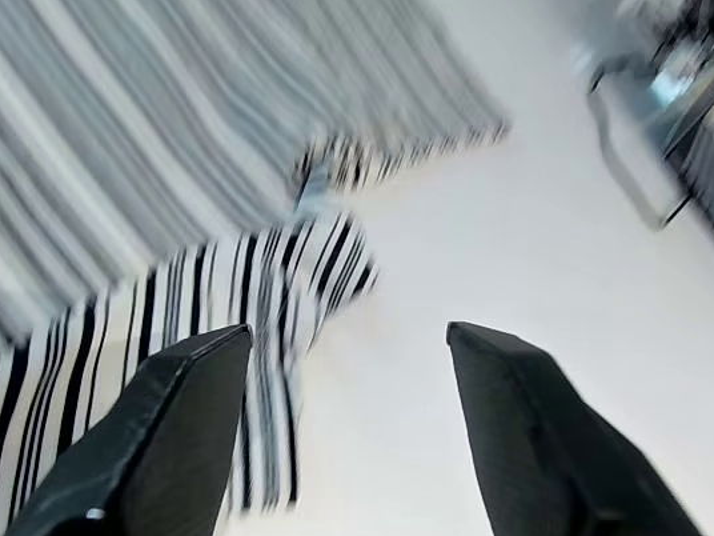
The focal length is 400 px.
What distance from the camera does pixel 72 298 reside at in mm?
159

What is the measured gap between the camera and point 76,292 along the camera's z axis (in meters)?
0.161

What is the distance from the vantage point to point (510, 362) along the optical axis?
0.230 feet

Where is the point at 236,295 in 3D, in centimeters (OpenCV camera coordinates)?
(-5.6, 1.3, 18.5)

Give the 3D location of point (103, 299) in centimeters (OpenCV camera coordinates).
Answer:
(-10.3, 1.3, 16.3)

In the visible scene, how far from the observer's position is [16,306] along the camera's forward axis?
0.491 feet

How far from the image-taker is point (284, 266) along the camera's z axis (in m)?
0.201

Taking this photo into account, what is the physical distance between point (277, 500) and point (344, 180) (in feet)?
0.567

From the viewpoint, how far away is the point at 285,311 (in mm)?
189

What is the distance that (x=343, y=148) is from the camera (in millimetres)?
259

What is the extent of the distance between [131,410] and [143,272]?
130 mm

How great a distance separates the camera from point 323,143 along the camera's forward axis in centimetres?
25.5

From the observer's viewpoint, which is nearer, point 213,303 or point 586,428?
point 586,428

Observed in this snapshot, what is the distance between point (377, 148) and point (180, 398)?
0.235 m

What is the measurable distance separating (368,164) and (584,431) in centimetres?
22.3

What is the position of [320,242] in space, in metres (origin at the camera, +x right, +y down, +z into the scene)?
(-0.020, -0.013, 0.217)

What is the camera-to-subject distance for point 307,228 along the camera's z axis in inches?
8.58

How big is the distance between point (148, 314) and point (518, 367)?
15.1 cm

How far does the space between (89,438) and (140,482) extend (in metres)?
0.011
